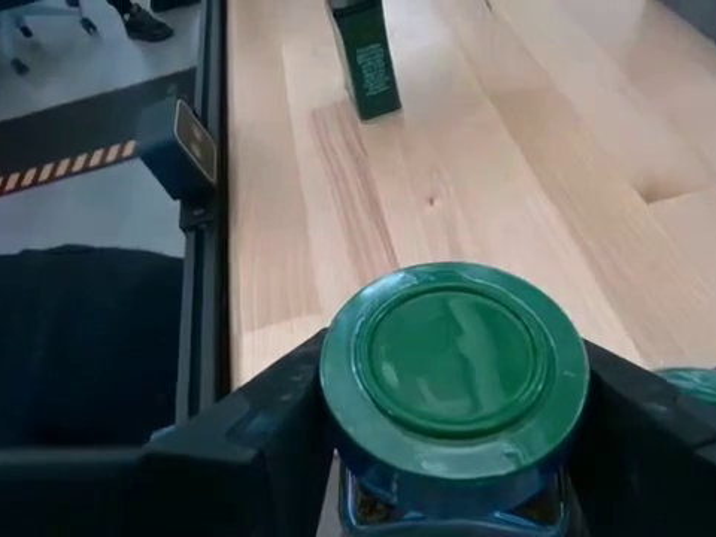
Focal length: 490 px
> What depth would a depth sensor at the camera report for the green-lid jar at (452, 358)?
I'd estimate 7.6 cm.
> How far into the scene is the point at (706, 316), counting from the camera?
Depth: 20.6 cm.
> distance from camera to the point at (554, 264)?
Roughly 24.0 cm from the viewpoint.
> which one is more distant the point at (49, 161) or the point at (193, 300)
Probably the point at (49, 161).
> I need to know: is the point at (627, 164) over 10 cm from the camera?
Yes.
